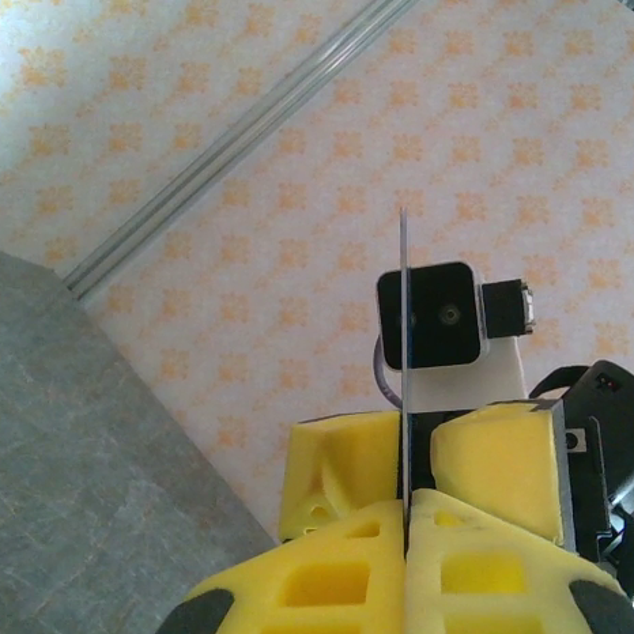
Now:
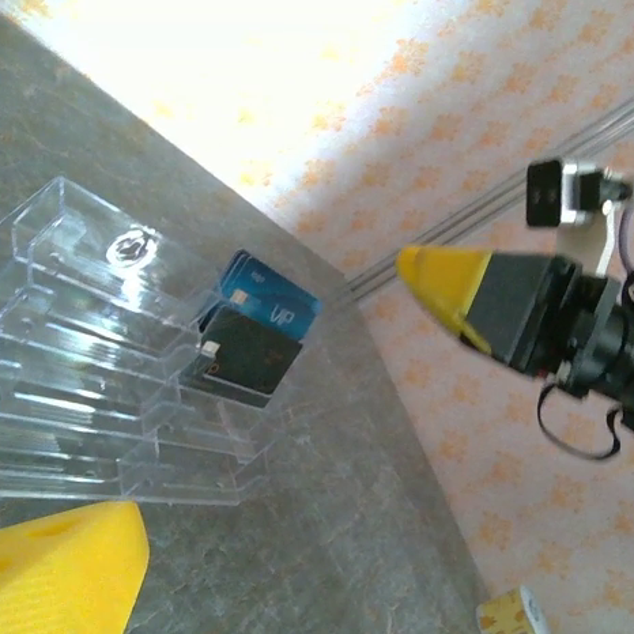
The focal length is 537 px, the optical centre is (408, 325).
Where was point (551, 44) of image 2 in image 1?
out of view
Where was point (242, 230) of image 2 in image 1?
out of view
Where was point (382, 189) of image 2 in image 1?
[67, 158]
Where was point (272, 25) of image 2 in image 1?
out of view
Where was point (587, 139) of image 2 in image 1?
[302, 77]
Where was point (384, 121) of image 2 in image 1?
[33, 69]
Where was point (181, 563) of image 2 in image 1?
out of view
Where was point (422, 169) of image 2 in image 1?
[113, 128]
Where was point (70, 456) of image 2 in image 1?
out of view
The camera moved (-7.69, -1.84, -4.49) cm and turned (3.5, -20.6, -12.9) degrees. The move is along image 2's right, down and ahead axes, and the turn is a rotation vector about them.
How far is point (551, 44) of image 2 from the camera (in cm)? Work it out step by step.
In image 1: out of view, so can't triangulate
Depth by eye ≈ 73.3 cm
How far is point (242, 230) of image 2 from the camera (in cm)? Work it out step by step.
In image 1: out of view, so can't triangulate
Depth by eye ≈ 66.2 cm
